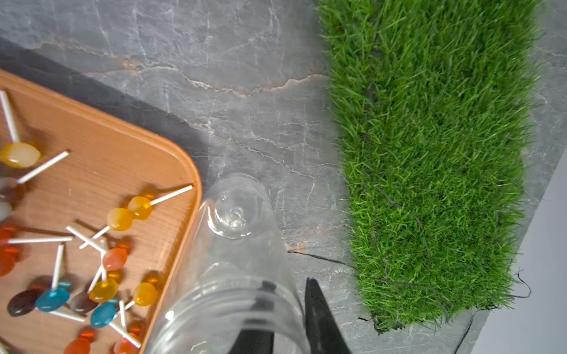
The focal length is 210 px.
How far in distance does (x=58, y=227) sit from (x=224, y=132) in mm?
127

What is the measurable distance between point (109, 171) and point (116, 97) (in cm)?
4.7

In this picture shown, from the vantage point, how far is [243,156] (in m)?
0.171

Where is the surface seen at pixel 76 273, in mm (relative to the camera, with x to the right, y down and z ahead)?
(-149, 64, 159)

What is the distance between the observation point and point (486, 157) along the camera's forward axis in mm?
177

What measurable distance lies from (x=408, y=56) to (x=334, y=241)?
0.153 m

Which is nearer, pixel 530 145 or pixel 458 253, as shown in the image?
pixel 458 253

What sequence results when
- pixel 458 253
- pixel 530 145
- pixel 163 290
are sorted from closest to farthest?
pixel 163 290 → pixel 458 253 → pixel 530 145

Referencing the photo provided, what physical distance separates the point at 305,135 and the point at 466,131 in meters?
0.127

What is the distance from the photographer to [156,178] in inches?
6.16

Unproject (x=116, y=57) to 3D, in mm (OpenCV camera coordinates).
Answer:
(-108, -72, 139)

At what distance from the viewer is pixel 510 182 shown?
0.601ft

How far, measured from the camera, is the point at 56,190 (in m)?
0.145

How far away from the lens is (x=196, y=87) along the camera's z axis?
0.502ft

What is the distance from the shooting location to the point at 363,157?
0.505ft

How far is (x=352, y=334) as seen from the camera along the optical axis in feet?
0.795
